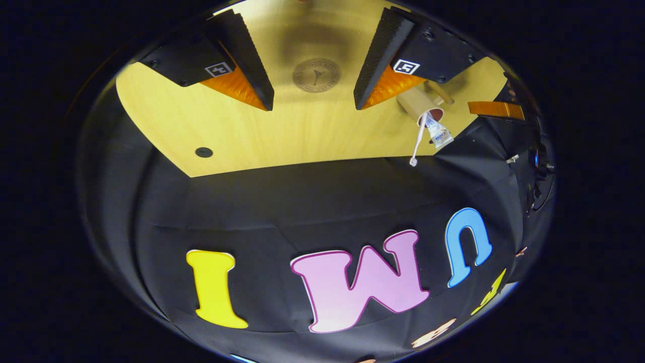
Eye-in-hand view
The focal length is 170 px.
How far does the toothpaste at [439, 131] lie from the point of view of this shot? Its depth is about 0.264 metres.
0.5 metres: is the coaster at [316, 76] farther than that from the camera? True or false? false
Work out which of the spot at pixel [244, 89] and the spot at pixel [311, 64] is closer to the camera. The spot at pixel [244, 89] is nearer the lens.
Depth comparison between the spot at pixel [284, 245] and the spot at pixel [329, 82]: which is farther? I'd go with the spot at pixel [284, 245].
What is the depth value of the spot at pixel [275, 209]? The camera is 0.426 metres from the spot at pixel [275, 209].
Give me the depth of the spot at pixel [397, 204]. Roughly 0.460 metres from the viewpoint.
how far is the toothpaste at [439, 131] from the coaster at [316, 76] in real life About 0.276 metres apart.
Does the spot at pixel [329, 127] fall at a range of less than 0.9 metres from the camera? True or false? true
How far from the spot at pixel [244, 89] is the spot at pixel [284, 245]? Somewhere around 0.385 metres.
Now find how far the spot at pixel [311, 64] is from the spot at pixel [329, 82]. They're about 0.059 metres apart.
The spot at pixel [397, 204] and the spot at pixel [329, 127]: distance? My estimate is 0.331 metres.
